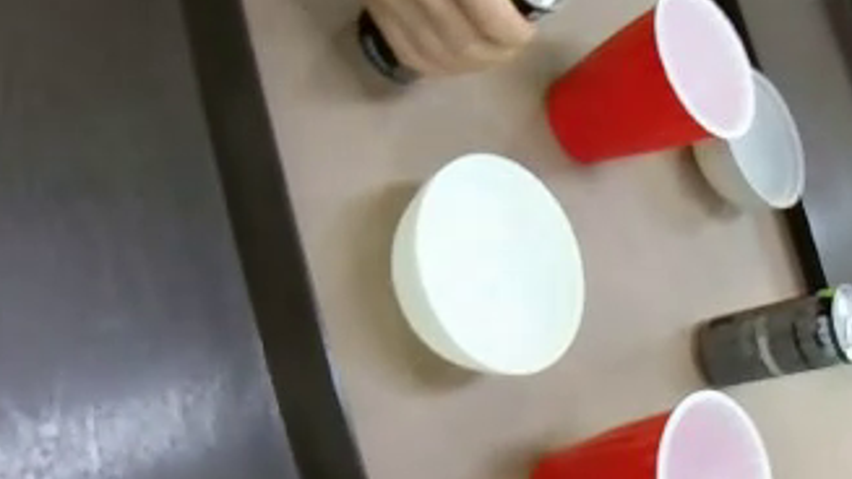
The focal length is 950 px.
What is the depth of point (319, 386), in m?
0.400
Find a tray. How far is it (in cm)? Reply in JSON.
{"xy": [32, 462], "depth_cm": 31.8}
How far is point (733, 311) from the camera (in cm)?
70.0
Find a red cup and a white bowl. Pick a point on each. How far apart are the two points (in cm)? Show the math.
Red cup: pixel (670, 82), depth ≈ 51.7 cm
White bowl: pixel (483, 264), depth ≈ 45.6 cm
Difference across the image ≈ 14.2 cm
Depth difference = 51.7 - 45.6 = 6.1 cm
Total distance = √(difference across the image² + depth difference²) = √(14.2² + 6.1²) = 15.5 cm
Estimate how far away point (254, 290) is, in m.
0.407
